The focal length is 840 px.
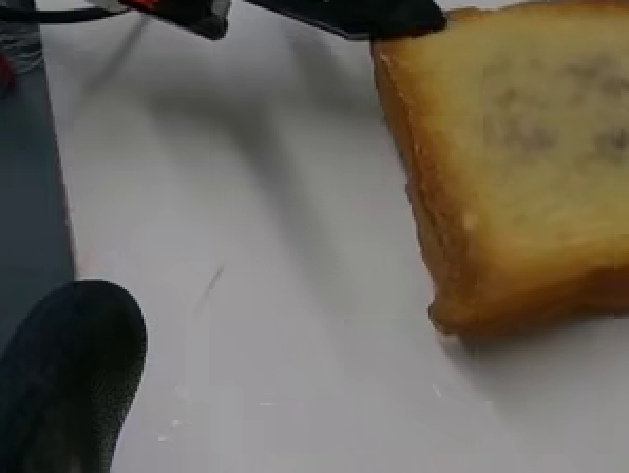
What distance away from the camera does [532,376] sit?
226 millimetres

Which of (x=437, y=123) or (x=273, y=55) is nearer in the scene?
(x=437, y=123)

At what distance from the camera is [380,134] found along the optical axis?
0.297m

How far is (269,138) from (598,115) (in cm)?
11.4

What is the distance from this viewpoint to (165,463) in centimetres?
22.7

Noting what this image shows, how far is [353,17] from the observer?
0.270m

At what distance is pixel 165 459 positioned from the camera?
8.97 inches

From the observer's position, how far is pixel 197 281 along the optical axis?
0.266 m

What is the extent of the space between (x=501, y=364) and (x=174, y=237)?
0.383ft

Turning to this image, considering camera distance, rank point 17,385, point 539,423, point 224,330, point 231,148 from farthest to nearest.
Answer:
point 231,148
point 224,330
point 539,423
point 17,385

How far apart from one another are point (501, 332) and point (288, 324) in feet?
0.207

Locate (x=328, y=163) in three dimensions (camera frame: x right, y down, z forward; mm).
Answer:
(5, -25, 291)

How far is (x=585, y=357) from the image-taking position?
0.228 meters

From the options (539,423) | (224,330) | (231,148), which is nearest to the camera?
(539,423)

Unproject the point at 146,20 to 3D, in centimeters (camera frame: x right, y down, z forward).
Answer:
(-7.2, -9.3, 36.6)

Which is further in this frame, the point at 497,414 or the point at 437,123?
the point at 437,123

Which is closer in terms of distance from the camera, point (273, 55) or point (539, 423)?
point (539, 423)

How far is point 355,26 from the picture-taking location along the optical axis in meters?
0.272

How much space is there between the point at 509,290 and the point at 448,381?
32 mm

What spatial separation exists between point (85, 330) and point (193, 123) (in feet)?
0.769

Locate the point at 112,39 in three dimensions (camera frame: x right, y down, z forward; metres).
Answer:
(-0.085, -0.084, 0.360)

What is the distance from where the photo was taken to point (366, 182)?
0.929ft

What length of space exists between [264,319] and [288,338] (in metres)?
0.010
